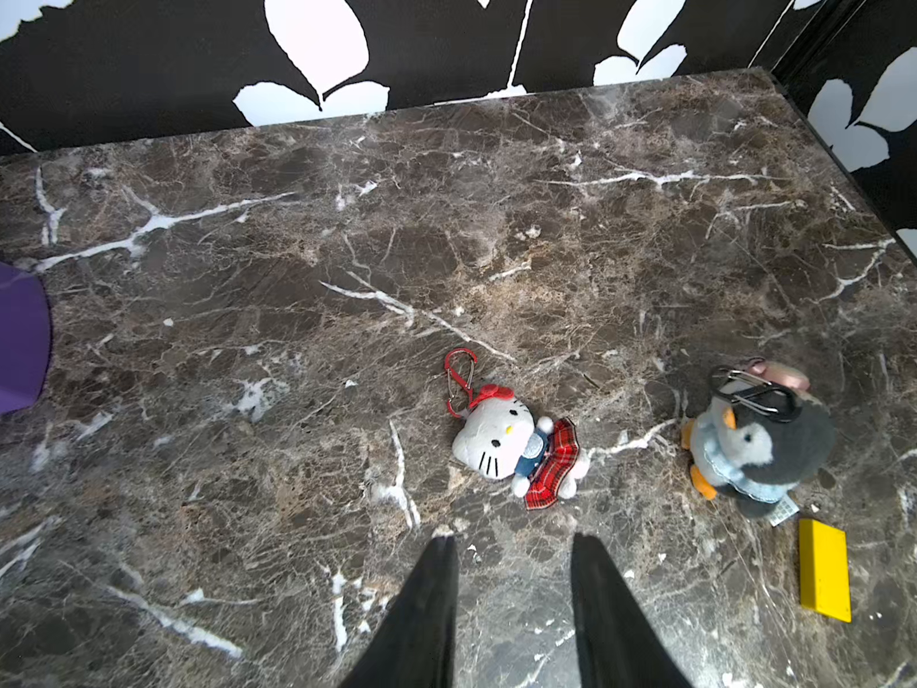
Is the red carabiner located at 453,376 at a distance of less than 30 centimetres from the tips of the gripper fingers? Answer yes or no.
Yes.

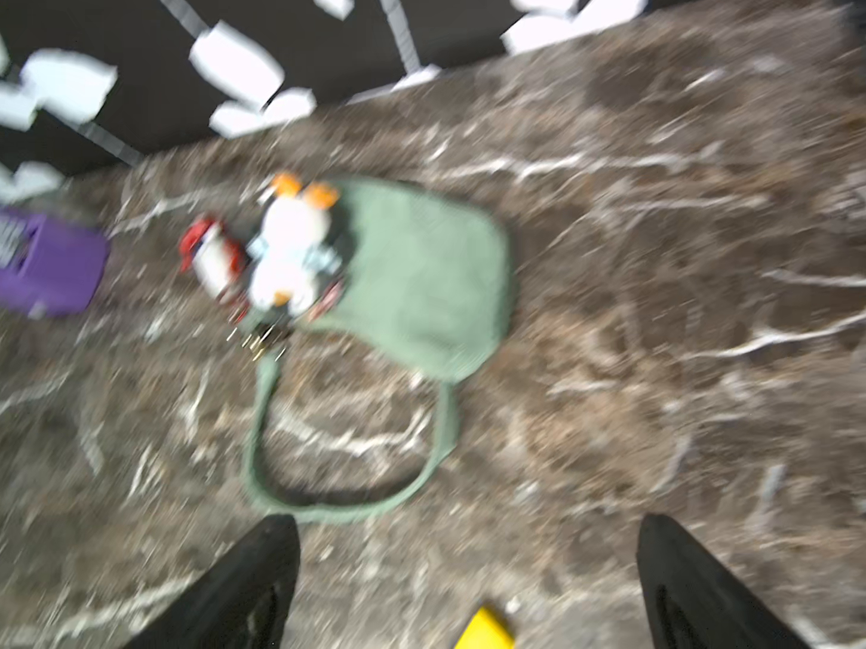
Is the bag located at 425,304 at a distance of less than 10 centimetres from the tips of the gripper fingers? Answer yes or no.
No.

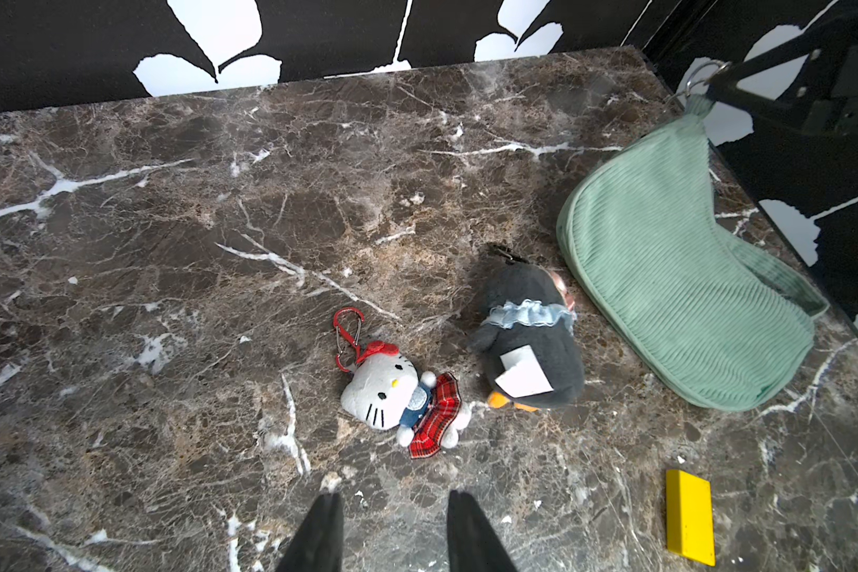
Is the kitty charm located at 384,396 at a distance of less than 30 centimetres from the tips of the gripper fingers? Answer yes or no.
Yes.

